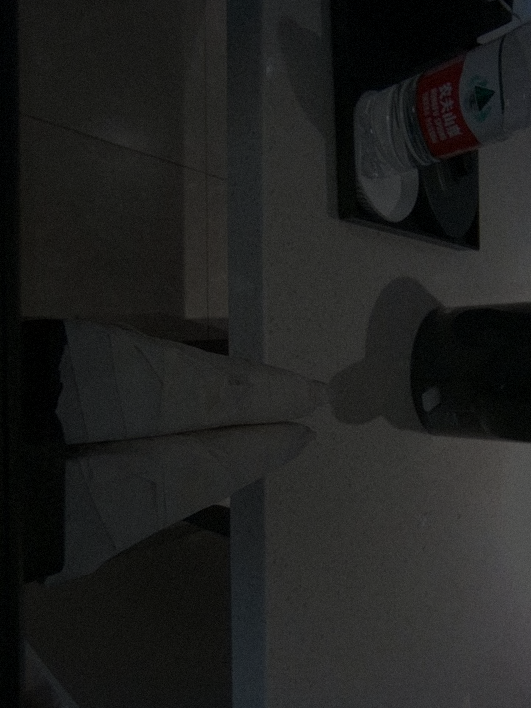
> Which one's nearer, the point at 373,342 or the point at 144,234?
The point at 373,342 is closest.
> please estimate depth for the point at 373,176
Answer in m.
I'd estimate 0.357 metres.
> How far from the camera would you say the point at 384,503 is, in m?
Its depth is about 0.380 metres.
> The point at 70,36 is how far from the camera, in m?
About 1.114 metres from the camera.
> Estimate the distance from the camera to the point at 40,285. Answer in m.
Roughly 1.051 metres.
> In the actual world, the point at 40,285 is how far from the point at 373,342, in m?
Roughly 0.901 metres in a straight line.
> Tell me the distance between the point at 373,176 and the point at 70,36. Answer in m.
Looks like 1.095 metres.
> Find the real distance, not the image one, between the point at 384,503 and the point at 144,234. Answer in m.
The distance is about 1.022 metres.
